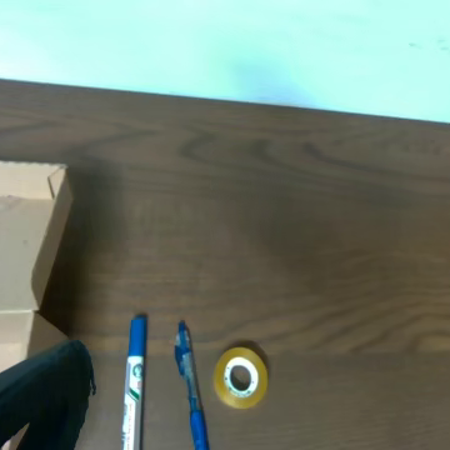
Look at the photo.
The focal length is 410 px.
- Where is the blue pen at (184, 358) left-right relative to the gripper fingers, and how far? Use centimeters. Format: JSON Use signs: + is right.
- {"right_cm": -10.5}
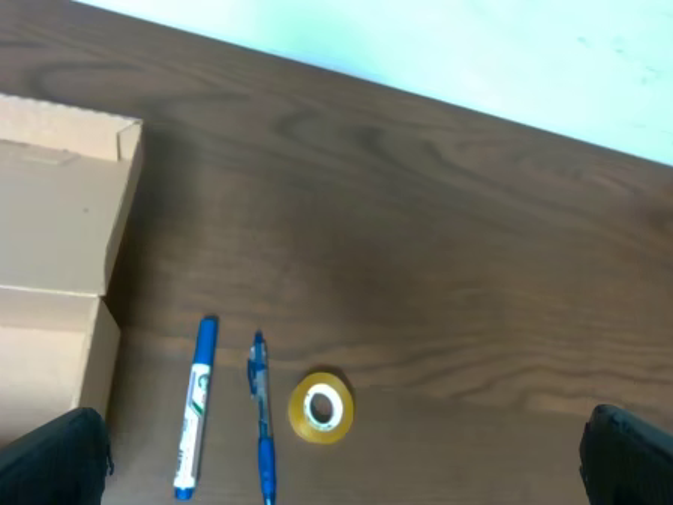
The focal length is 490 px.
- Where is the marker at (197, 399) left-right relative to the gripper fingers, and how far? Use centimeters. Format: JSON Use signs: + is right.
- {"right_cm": -11.7}
